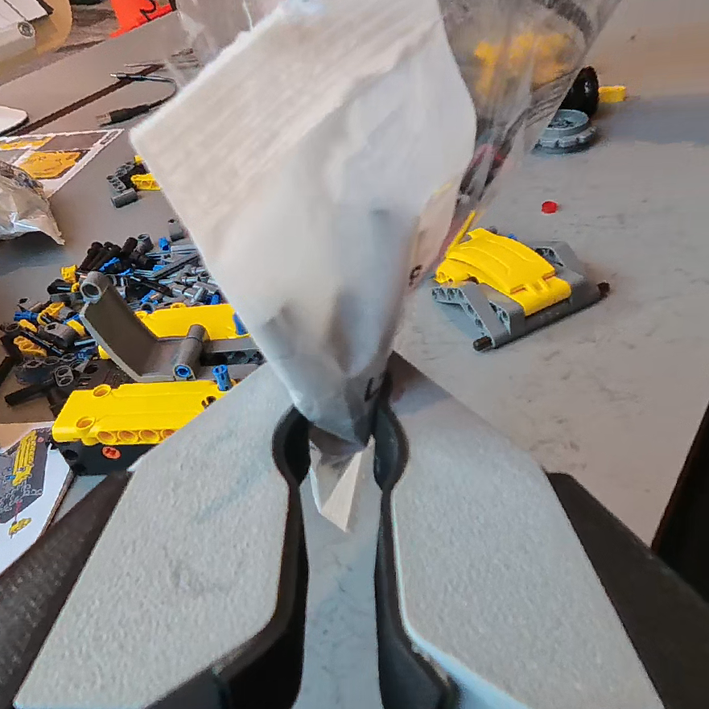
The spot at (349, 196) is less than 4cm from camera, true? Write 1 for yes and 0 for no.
0
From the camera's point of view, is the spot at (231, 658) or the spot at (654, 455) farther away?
My answer is the spot at (654, 455).
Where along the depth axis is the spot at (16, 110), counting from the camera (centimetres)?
Close to 64.2cm.
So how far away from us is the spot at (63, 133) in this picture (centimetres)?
Approximately 57.4cm.
